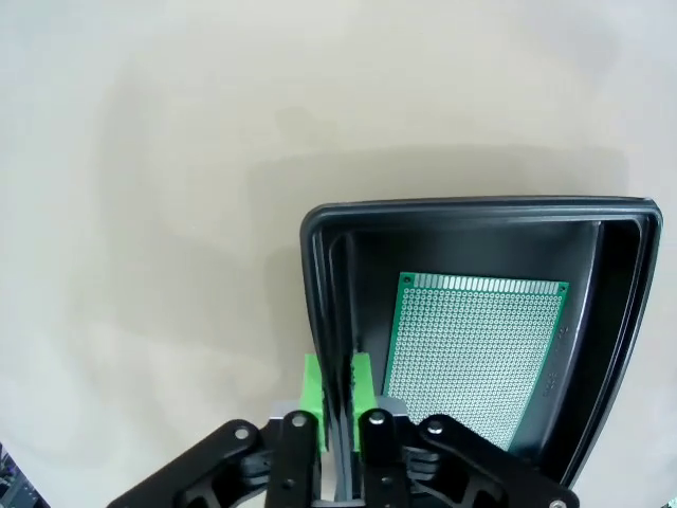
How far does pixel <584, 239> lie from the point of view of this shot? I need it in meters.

0.137 m

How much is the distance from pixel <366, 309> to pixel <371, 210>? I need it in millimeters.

51 mm

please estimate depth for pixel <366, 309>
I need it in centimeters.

14.8 cm

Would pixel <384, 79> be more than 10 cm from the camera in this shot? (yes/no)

Yes

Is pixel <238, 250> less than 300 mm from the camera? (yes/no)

Yes

